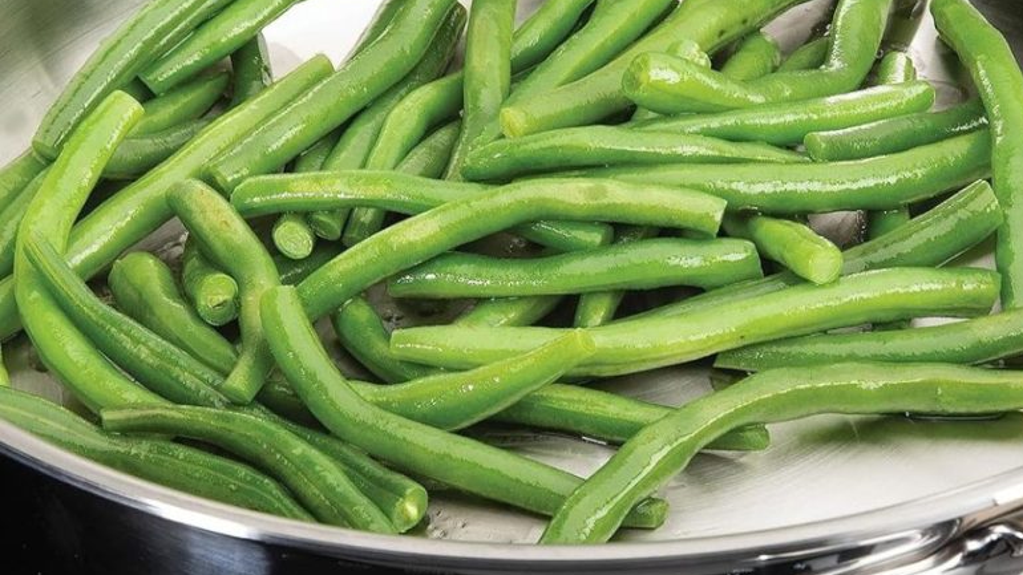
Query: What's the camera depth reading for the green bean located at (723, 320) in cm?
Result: 56.9 cm
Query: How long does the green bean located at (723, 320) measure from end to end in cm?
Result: 11.0 cm
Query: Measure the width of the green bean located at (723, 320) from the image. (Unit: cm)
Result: 0.9 cm
